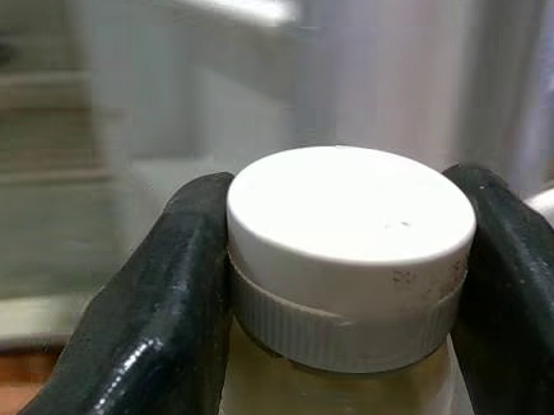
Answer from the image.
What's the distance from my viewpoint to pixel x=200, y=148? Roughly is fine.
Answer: 59 centimeters
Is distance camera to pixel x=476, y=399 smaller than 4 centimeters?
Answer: no
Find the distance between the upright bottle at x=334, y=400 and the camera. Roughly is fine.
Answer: 8 centimeters
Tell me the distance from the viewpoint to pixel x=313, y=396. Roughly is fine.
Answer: 8 centimeters
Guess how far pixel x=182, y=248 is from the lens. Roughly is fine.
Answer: 7 centimeters
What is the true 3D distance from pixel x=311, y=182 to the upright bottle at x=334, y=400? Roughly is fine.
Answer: 3 centimeters
